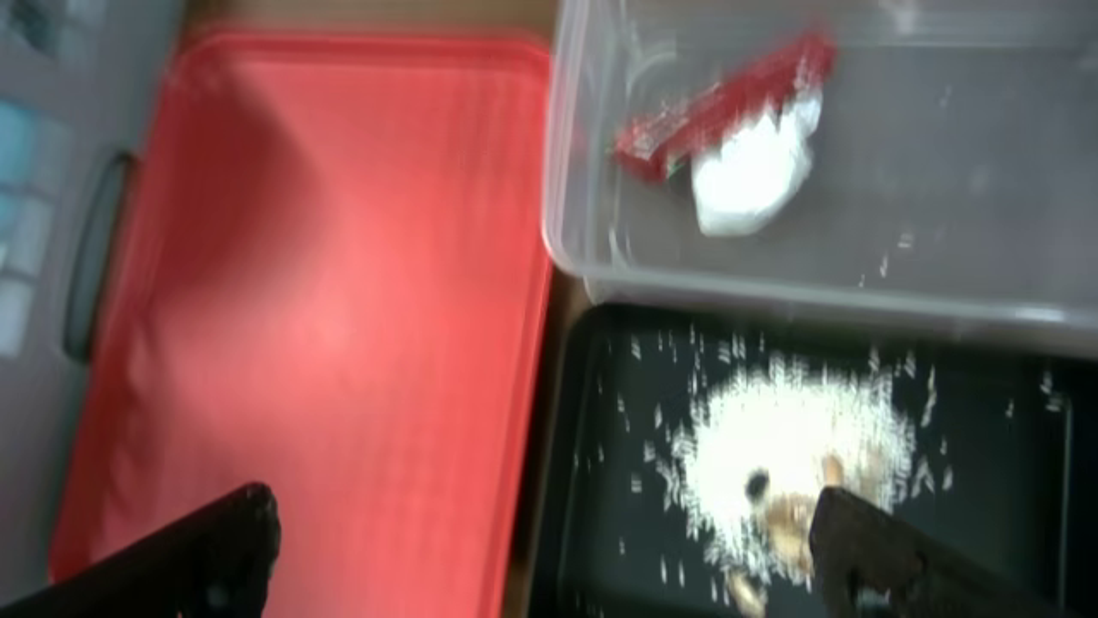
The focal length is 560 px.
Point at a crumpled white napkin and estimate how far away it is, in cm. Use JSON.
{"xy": [750, 172], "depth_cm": 28.4}
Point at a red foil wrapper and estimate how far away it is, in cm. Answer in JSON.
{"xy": [721, 107], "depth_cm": 30.6}
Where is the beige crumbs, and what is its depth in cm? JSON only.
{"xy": [790, 524], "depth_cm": 28.7}
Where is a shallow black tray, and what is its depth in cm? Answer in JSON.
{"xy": [601, 430], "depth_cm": 31.8}
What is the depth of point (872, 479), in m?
0.288
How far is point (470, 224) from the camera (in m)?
0.351
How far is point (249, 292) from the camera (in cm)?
37.1
